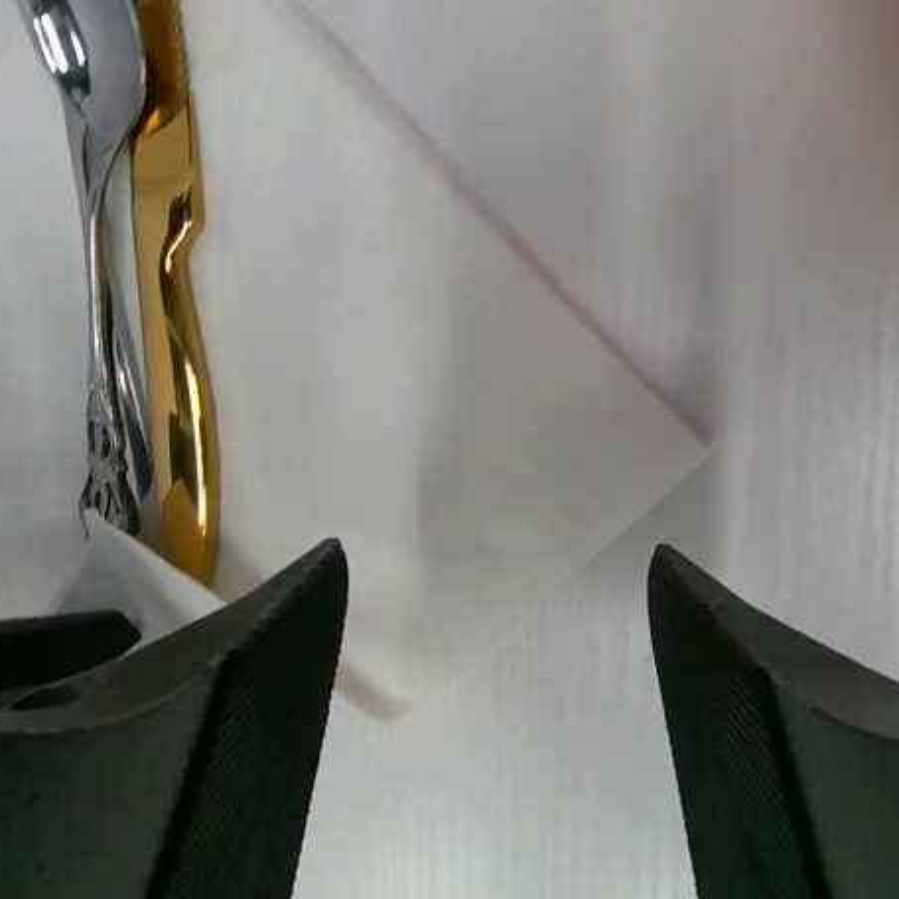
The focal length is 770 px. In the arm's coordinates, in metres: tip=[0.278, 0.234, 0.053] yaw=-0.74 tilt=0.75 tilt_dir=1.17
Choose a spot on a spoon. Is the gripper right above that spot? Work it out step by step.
Spoon: at (87, 40)
Going straight down, the gripper lands at: (546, 520)
Offset right in the picture ~ -0.107 m
Offset up in the picture ~ 0.112 m
Picture right, in the arm's axes = (cos(yaw), sin(yaw)) = (cos(-0.74), sin(-0.74)) = (0.738, -0.674)
Picture up, in the arm's axes = (-sin(yaw), cos(yaw)) = (0.674, 0.738)
Move = offset right * picture right + offset up * picture up = -0.107 * (0.738, -0.674) + 0.112 * (0.674, 0.738) = (-0.003, 0.155) m
Goal = tip + move = (0.278, 0.234) + (-0.003, 0.155) = (0.275, 0.389) m
Length of the move = sqrt((-0.003)**2 + 0.155**2) = 0.155 m
Lined up (within 0.02 m)? 0.155 >= 0.02, so no
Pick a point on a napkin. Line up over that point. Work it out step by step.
Napkin: at (420, 413)
Going straight down, the gripper lands at: (546, 520)
Offset right in the picture ~ -0.031 m
Offset up in the picture ~ 0.025 m
Picture right, in the arm's axes = (cos(yaw), sin(yaw)) = (cos(-0.74), sin(-0.74)) = (0.738, -0.674)
Picture up, in the arm's axes = (-sin(yaw), cos(yaw)) = (0.674, 0.738)
Move = offset right * picture right + offset up * picture up = -0.031 * (0.738, -0.674) + 0.025 * (0.674, 0.738) = (-0.006, 0.039) m
Goal = tip + move = (0.278, 0.234) + (-0.006, 0.039) = (0.272, 0.273) m
Length of the move = sqrt((-0.006)**2 + 0.039**2) = 0.039 m
Lined up before moving (within 0.02 m)? 0.039 >= 0.02, so no
